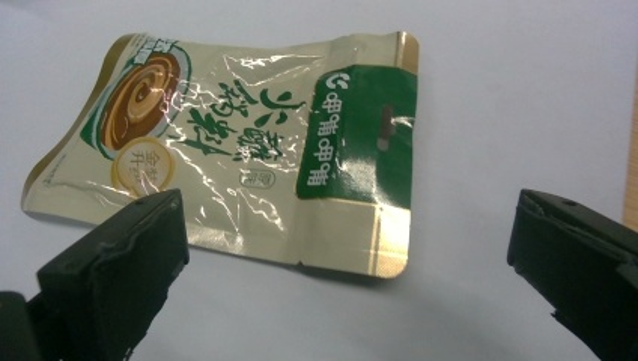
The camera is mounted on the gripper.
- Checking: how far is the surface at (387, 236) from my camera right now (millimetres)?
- Somewhere near 123 mm.
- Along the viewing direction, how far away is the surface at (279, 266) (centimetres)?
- It's roughly 13.9 cm from the lens.
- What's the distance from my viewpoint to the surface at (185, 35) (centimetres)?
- Estimated at 21.8 cm.
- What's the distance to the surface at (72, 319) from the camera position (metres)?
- 0.054 m, roughly.
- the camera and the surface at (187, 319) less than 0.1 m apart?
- no
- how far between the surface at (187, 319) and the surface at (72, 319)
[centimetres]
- Just about 8.3 cm.
